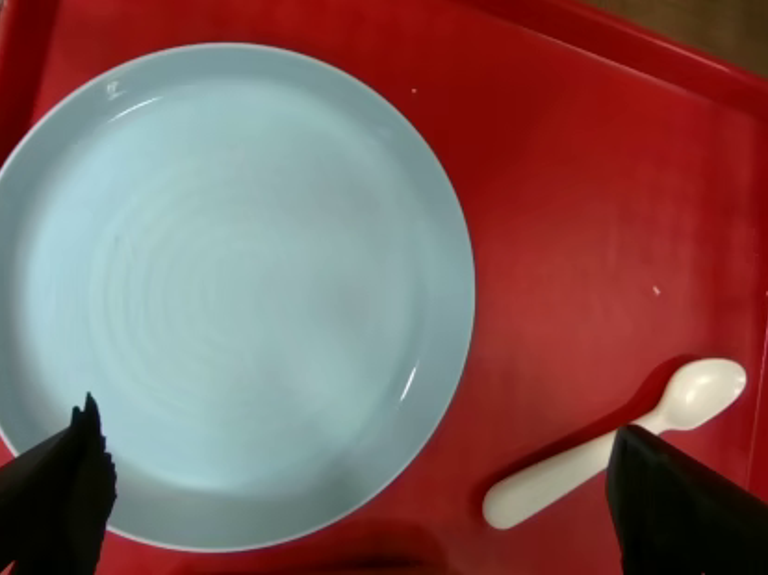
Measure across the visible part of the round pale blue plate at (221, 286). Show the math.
True span ~ 18.6 cm
Edge pixels: (27, 137), (419, 452)
Apparent span = sqrt((419 - 27)**2 + (452 - 137)**2) = 503 px
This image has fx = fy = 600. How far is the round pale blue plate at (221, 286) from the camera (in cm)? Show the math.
Distance = focal length * true span / apparent span = 600 * 18.6 / 503 = 22.2 cm
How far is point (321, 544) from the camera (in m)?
0.249
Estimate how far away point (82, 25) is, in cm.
22.3
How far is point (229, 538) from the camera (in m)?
0.223
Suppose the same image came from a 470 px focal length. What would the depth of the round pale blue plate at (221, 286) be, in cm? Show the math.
Distance = focal length * true span / apparent span = 470 * 18.6 / 503 = 17.4 cm
